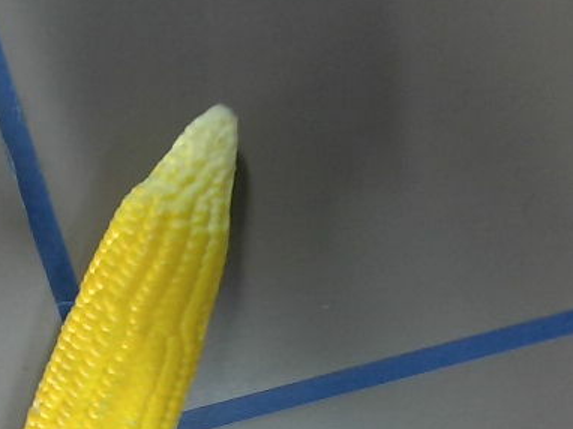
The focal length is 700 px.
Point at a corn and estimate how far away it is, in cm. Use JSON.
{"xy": [110, 399], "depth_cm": 22.1}
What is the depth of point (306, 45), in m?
0.236
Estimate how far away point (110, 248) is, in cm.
22.2
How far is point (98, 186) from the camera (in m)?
0.246
